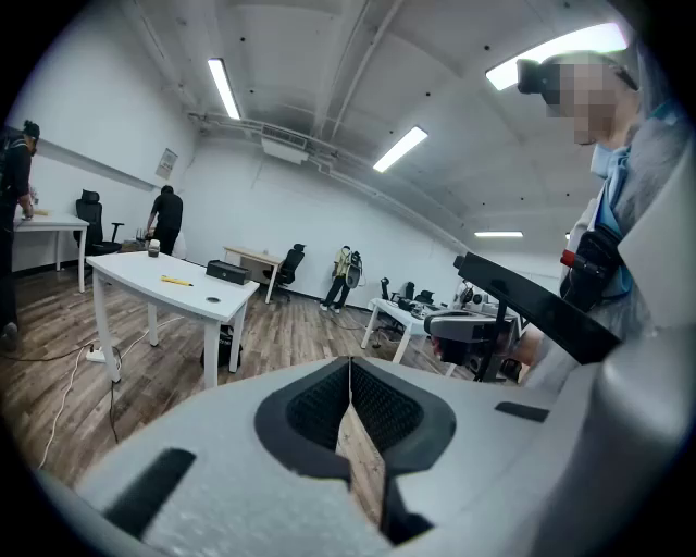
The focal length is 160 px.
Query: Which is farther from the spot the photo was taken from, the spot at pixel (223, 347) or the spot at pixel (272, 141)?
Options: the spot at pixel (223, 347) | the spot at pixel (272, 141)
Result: the spot at pixel (272, 141)
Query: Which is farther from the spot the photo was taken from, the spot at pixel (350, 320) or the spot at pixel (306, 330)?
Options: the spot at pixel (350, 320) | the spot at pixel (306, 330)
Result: the spot at pixel (350, 320)
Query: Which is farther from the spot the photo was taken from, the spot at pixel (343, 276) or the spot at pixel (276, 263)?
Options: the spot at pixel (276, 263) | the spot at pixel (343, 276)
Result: the spot at pixel (343, 276)
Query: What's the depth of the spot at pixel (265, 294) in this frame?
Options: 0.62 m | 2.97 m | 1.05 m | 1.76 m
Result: 2.97 m
